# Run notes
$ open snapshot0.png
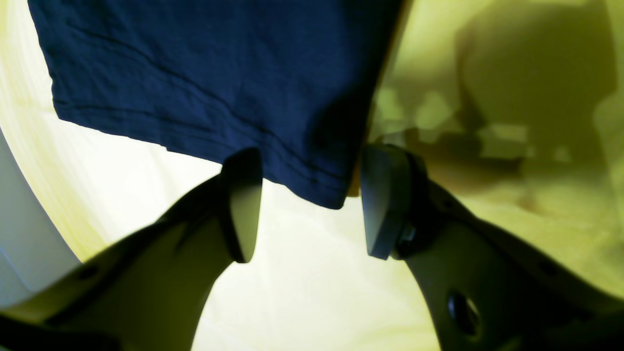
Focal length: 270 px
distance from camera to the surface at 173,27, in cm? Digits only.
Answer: 15.8
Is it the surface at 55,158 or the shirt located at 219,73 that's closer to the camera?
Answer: shirt located at 219,73
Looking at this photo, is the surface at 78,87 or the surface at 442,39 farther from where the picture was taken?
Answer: surface at 78,87
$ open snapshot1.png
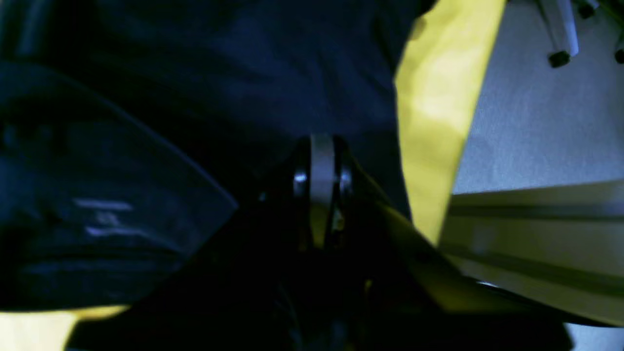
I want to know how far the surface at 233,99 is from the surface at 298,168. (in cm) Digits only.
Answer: 7.8
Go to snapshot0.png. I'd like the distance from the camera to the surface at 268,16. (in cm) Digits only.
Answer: 12.8
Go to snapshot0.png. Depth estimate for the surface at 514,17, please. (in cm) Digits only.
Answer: 8.7
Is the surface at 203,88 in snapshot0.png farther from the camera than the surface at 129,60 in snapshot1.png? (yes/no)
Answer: Yes.
